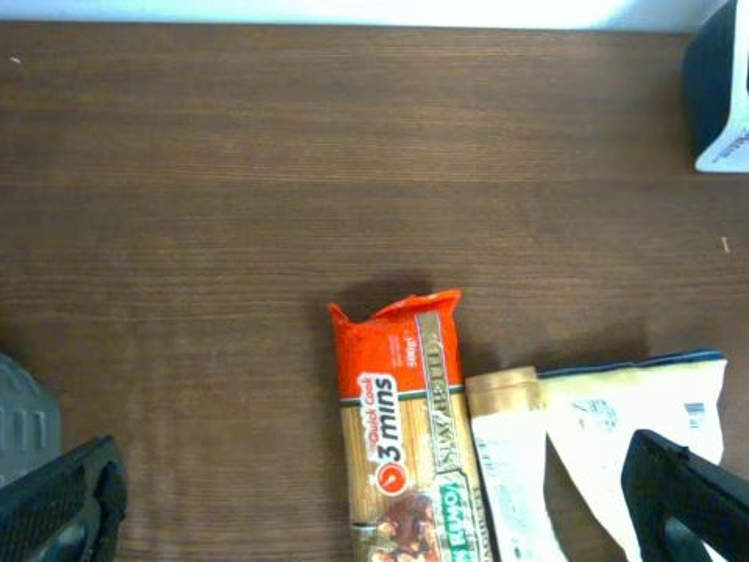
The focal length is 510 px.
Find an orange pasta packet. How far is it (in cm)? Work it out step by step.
Pixel: (415, 498)
Edge pixels: (345, 440), (469, 425)
Size in the image = √((469 − 345)² + (440 − 425)²) = 125 px
True size ≈ 8.0 cm
Depth = focal length × true size / size in the image = 510 × 8.0 / 125 = 32.6 cm
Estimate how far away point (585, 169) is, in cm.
42.1
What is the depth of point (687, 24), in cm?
45.2
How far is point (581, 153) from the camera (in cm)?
42.4
